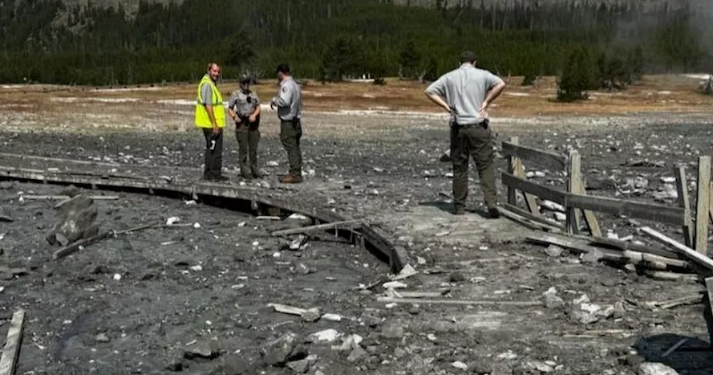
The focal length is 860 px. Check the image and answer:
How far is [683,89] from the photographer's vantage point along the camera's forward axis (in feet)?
252

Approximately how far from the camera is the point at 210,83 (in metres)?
15.5

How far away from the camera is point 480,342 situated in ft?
21.1

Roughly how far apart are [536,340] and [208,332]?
2860 mm

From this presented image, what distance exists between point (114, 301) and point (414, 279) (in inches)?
120

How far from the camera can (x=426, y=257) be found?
944 cm

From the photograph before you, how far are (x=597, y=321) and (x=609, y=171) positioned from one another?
13.7m

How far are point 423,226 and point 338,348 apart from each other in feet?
16.0

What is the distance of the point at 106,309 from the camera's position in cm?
864

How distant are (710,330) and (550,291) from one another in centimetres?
170

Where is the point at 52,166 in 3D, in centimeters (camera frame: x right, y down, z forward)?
(-683, -47, 1997)

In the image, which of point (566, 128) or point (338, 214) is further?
point (566, 128)

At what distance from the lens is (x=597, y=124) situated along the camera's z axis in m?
37.7

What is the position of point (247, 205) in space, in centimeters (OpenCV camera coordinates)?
(-181, 31, 1453)

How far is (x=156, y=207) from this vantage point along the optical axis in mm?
15058

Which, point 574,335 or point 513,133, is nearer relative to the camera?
point 574,335

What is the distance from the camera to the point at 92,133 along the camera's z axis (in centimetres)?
3072

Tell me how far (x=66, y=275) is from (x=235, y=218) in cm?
414

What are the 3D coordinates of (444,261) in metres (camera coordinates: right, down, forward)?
(0.95, 0.79, 9.24)

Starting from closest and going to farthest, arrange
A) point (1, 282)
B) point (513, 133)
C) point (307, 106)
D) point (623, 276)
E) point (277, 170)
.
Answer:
point (623, 276) < point (1, 282) < point (277, 170) < point (513, 133) < point (307, 106)

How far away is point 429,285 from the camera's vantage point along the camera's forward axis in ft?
27.2

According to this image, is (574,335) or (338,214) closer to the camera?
(574,335)

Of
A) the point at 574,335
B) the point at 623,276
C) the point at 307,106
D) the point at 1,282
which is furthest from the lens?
the point at 307,106
